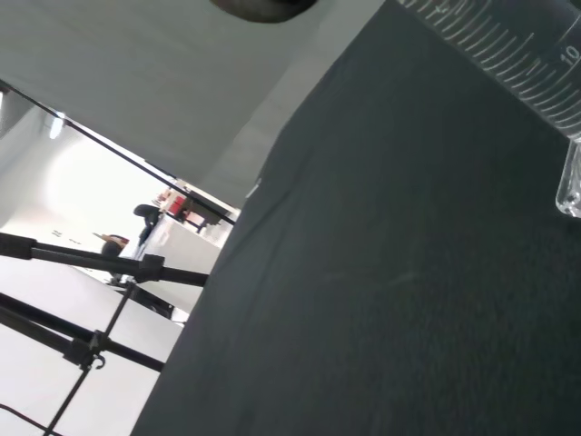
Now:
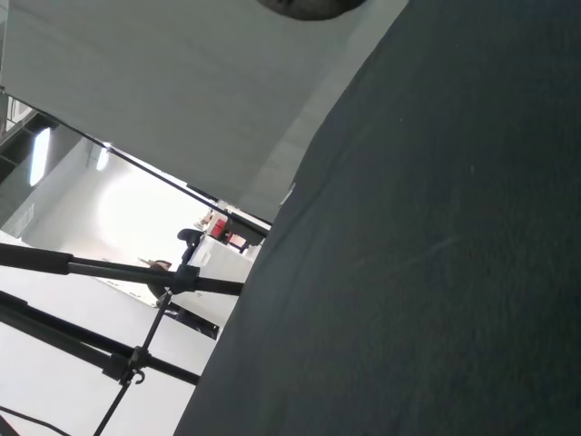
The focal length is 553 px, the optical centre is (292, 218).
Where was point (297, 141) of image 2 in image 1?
[260, 125]
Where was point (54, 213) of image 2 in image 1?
[3, 182]
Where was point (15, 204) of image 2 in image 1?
out of view
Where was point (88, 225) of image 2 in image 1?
[39, 196]
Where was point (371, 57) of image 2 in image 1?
[340, 59]
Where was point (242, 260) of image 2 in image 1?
[202, 242]
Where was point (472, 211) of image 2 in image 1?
[431, 250]
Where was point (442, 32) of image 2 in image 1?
[410, 55]
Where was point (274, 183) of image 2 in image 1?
[236, 165]
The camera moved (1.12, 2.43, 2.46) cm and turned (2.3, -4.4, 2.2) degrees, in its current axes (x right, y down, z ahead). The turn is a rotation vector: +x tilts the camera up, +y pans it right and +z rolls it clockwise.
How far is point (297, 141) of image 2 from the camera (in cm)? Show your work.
In image 1: (260, 125)
Lens distortion: small
With the camera's turn undone = (260, 125) rotated by (-2.3, 4.4, -2.2) degrees = (299, 148)
Shift in y = 148 - 141 = 7 px, too small to triangulate
Estimated depth: about 218.2 cm
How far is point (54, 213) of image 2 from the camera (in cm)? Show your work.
In image 1: (3, 182)
Lens distortion: small
With the camera's turn undone = (3, 182) rotated by (-2.3, 4.4, -2.2) degrees = (55, 215)
Shift in y = 215 - 213 = 2 px, too small to triangulate
Estimated depth: about 679.4 cm
